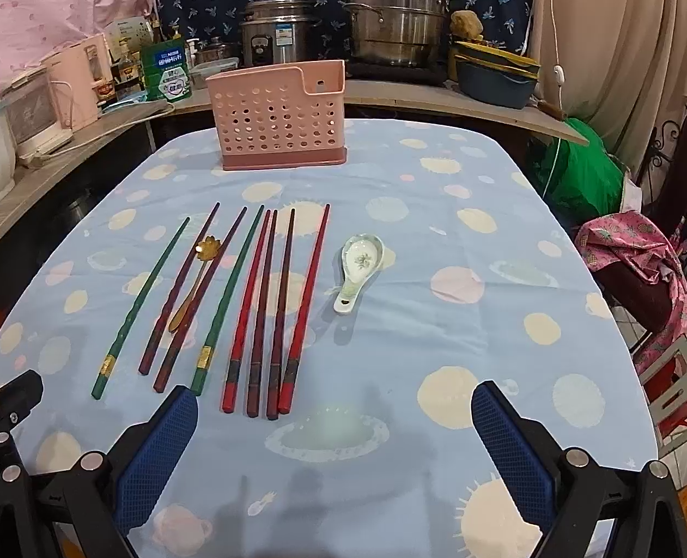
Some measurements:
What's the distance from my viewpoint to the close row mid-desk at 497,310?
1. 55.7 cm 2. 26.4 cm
2. 26.4 cm
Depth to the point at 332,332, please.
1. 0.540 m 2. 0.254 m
2. 0.254 m
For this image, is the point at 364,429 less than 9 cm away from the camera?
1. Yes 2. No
2. No
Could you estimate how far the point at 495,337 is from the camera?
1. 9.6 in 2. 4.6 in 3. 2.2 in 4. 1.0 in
1. 9.6 in
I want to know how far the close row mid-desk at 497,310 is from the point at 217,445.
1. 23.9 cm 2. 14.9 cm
1. 23.9 cm
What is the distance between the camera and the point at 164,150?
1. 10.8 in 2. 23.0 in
2. 23.0 in
